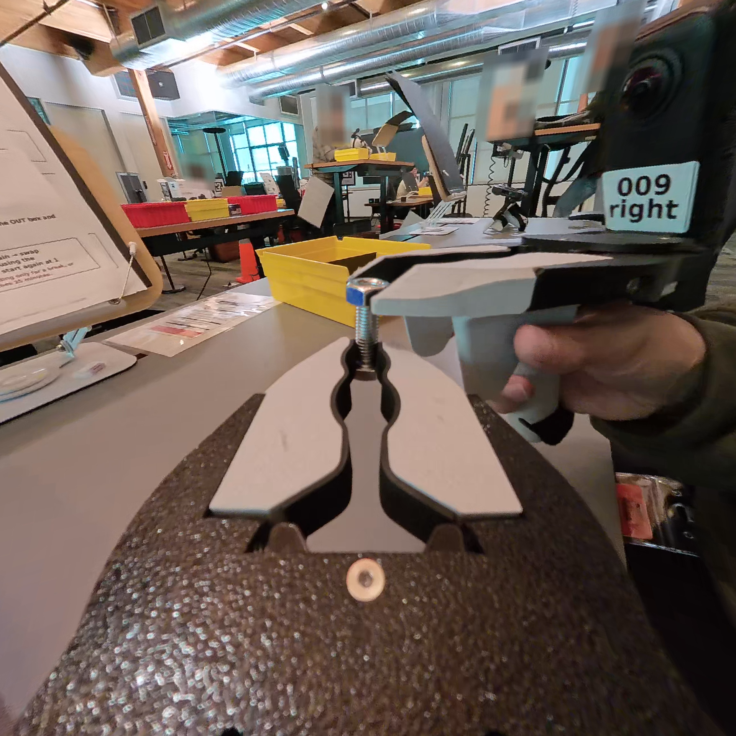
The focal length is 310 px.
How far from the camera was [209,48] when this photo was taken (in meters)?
4.776

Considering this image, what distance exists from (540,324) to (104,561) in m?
0.295

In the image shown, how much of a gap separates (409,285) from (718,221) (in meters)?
0.150

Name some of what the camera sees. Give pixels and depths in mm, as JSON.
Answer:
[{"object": "nut", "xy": [365, 289], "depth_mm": 116}, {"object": "bolt", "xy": [365, 330], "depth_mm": 124}, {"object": "grey table", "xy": [99, 430], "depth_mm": 320}]

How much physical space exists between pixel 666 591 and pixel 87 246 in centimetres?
61.7

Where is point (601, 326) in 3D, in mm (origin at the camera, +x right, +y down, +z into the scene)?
(103, -18, 136)

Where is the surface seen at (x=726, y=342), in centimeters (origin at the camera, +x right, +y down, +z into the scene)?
(16.8, -1.2, 14.4)

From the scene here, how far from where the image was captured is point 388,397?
0.102m

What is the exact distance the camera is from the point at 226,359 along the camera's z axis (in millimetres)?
443

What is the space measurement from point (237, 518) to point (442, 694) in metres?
0.044

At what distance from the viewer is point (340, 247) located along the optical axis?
2.436 feet

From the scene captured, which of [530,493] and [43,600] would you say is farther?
[43,600]

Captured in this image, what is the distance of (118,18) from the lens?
452.7cm

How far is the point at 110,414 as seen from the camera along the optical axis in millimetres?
343

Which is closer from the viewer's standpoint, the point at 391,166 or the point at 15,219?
the point at 15,219

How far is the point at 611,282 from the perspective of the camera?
108mm

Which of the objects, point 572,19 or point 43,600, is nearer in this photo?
point 43,600

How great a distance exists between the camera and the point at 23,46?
4.783 metres
